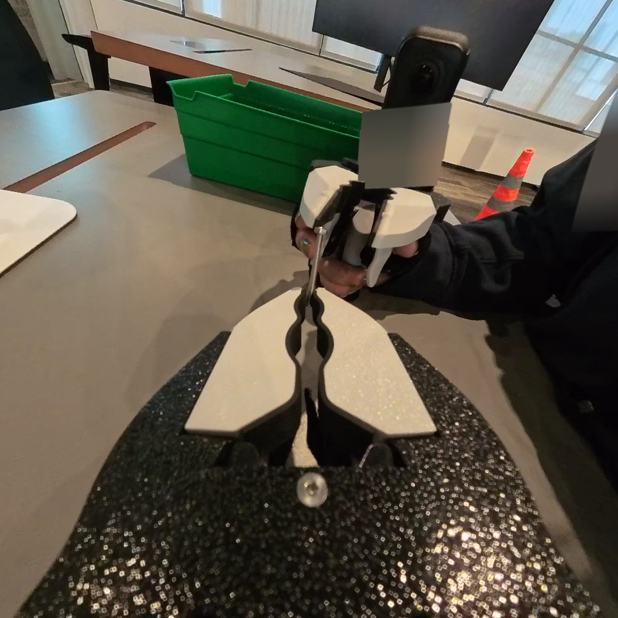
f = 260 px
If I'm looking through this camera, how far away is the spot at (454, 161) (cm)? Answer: 348.4 centimetres
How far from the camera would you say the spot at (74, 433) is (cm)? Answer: 13.7 centimetres
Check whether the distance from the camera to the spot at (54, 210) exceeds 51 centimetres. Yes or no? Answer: no
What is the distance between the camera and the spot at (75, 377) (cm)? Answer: 15.6 centimetres
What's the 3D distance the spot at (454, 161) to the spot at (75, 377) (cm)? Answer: 442.0 centimetres
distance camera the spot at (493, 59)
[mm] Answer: 2024 millimetres
